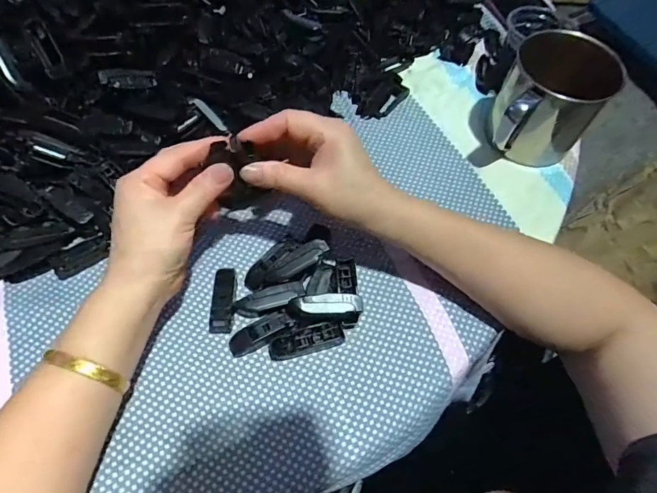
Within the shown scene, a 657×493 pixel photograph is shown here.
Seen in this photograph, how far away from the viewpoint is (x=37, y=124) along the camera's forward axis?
0.361m

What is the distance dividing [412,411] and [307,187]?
0.182 meters

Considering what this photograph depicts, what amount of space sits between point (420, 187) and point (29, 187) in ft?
1.126

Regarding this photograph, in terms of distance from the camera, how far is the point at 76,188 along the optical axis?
366mm

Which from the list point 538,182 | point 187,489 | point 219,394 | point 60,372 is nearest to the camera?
point 60,372

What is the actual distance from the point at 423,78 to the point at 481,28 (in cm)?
11.3

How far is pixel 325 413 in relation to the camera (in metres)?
0.313

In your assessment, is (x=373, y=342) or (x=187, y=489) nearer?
(x=187, y=489)

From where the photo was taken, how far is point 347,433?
1.007 feet

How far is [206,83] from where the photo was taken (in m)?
0.397

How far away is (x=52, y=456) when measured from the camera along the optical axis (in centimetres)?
24.6

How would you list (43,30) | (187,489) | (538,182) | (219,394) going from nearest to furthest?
1. (187,489)
2. (219,394)
3. (43,30)
4. (538,182)

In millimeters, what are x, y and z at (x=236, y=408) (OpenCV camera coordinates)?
(-67, 118, 312)

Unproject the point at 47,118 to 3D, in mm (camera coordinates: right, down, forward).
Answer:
(-237, -108, 363)

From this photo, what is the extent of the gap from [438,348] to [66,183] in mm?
339

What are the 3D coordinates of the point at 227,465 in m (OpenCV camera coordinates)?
(-0.069, 0.150, 0.294)

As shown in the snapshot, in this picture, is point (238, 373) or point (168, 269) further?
point (238, 373)

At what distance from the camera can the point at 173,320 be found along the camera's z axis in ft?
1.123

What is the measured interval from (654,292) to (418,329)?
0.975 metres

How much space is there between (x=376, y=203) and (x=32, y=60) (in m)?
0.305

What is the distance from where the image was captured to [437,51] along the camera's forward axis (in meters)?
0.517

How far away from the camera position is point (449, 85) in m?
0.496

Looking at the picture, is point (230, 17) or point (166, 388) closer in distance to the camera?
point (166, 388)
